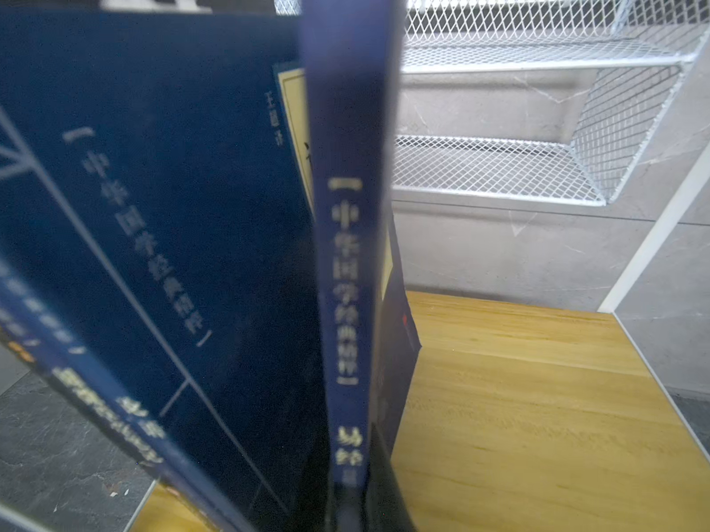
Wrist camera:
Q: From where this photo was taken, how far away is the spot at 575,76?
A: Around 10.9 inches
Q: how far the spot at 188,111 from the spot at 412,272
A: Around 15.3 inches
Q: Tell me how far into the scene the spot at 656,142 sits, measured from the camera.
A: Around 11.4 inches
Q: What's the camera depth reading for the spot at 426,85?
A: Around 12.1 inches
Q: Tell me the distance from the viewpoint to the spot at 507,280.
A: Around 16.0 inches
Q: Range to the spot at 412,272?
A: Around 17.1 inches
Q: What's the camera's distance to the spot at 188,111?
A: Around 2.7 inches
